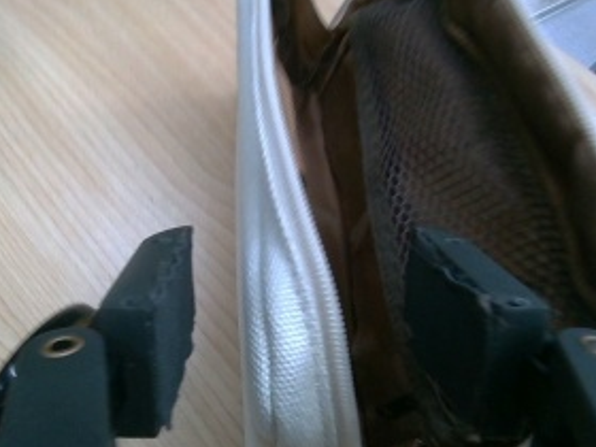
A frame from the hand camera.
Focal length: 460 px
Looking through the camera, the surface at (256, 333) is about 8.8cm away.
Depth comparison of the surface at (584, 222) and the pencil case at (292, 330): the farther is the surface at (584, 222).
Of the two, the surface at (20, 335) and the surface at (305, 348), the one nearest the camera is the surface at (305, 348).
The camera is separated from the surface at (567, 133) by 12.5cm.
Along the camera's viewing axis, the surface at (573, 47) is 190.6cm out.
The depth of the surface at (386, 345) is 15.6cm.
